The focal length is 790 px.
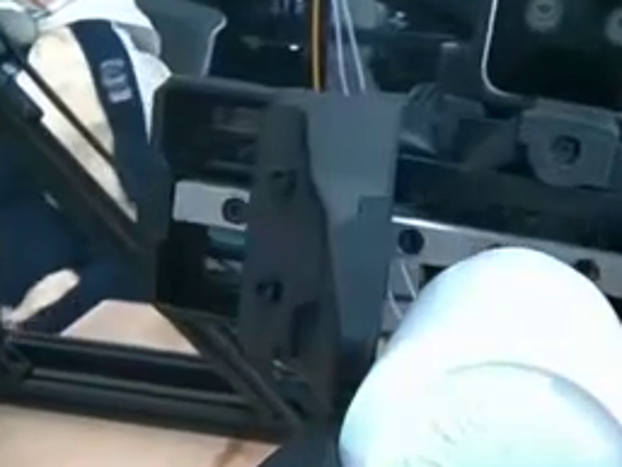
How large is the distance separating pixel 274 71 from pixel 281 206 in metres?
3.391

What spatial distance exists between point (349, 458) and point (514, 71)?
129 millimetres

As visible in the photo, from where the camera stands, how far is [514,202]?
182 mm

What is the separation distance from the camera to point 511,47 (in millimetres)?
186

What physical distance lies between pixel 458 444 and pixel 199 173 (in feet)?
0.411

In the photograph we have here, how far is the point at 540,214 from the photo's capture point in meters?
0.181

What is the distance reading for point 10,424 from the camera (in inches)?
21.22

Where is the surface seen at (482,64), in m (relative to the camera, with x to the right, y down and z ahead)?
(0.042, -0.041, 0.190)

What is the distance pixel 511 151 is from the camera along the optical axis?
0.186 meters

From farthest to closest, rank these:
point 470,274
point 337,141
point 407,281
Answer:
point 407,281 → point 337,141 → point 470,274

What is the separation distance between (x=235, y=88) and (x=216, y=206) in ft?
0.091

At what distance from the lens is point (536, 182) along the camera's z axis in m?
0.181

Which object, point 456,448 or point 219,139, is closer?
point 456,448

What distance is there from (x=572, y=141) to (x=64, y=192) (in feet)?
1.235

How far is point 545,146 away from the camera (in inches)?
7.19

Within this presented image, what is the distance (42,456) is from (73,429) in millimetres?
33

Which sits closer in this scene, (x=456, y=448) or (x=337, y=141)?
(x=456, y=448)

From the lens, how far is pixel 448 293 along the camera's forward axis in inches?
3.98

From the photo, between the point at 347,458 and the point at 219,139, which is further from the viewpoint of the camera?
the point at 219,139

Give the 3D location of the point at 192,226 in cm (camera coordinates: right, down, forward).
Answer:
(-2.7, -0.1, 19.4)

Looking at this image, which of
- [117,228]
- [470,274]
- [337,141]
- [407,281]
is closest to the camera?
[470,274]

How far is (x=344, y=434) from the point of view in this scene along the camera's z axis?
3.40 inches

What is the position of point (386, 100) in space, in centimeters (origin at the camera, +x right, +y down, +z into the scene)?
(1.6, -2.7, 16.5)
